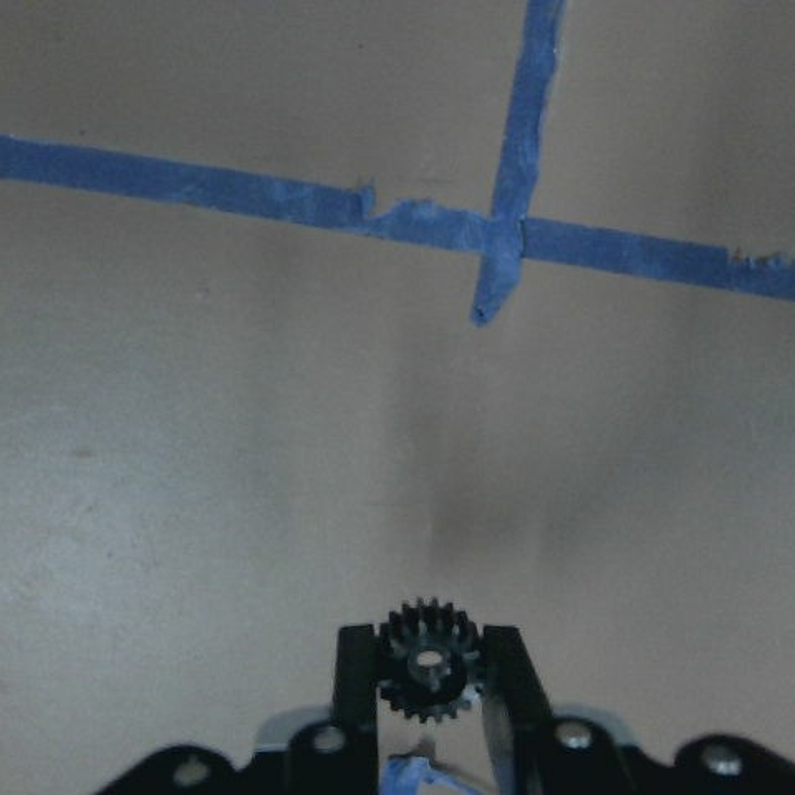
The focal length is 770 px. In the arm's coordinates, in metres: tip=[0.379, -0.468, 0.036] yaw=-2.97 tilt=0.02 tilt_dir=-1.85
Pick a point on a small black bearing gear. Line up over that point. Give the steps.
Small black bearing gear: at (428, 641)
Spot straight below the gripper: (427, 674)
Offset right in the image ≈ 0.000 m
Offset up in the image ≈ 0.011 m
Image right, in the arm's axes = (cos(yaw), sin(yaw)) = (cos(-2.97), sin(-2.97)) = (-0.985, -0.171)
Image up, in the arm's axes = (-sin(yaw), cos(yaw)) = (0.171, -0.985)
Move = offset right · image right + offset up · image up = 0.000 · (-0.985, -0.171) + 0.011 · (0.171, -0.985) = (0.002, -0.011) m
New position = tip + move = (0.379, -0.468) + (0.002, -0.011) = (0.381, -0.479) m
Length of the move = √(0.002² + (-0.011)²) = 0.011 m
Already lined up (within 0.02 m)? 0.011 < 0.02, so yes
